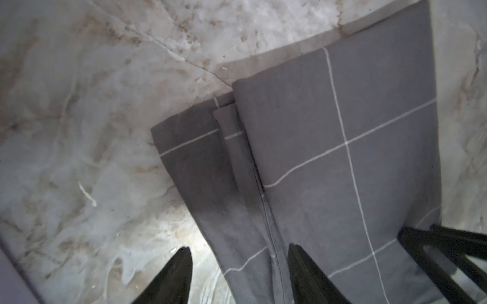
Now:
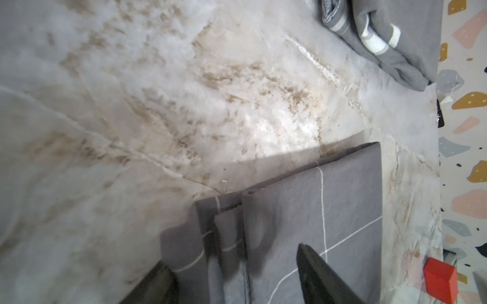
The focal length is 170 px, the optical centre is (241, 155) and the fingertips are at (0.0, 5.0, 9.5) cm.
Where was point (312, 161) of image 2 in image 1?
[322, 46]
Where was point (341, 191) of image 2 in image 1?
[360, 73]
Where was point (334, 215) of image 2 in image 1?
[353, 102]
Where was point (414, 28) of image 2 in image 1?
out of view
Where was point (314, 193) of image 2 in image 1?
[319, 77]
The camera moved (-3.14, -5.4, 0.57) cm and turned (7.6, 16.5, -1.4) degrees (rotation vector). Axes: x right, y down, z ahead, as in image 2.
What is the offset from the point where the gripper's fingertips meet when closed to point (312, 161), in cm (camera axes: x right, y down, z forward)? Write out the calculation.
Same point in image 1: (322, 46)
Lens distortion: small, but non-square pixels can throw off triangulation
Estimated depth ≈ 14.0 cm
Right of the camera = (x − centre x) × depth ÷ focal length = (312 − 241) × 14.0 ÷ 170 = 5.8 cm
Down from the camera = (y − centre y) × depth ÷ focal length = (161 − 155) × 14.0 ÷ 170 = 0.5 cm
Offset = (right, down, depth) − fingertips = (5.8, 0.5, 14.0) − (0.0, 5.0, 9.5) = (5.8, -4.5, 4.5) cm
If I closed now, would that point be between the fingertips? no
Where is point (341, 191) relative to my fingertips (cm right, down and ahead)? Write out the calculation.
Same point in image 1: (360, 73)
Lens distortion: small, but non-square pixels can throw off triangulation
Estimated depth ≈ 13.0 cm
Right of the camera ≈ 7.6 cm
Down from the camera ≈ 2.6 cm
Offset = (right, down, depth) − fingertips = (7.6, 2.6, 13.0) − (0.0, 5.0, 9.5) = (7.6, -2.4, 3.5) cm
If I closed now, would that point be between the fingertips? no
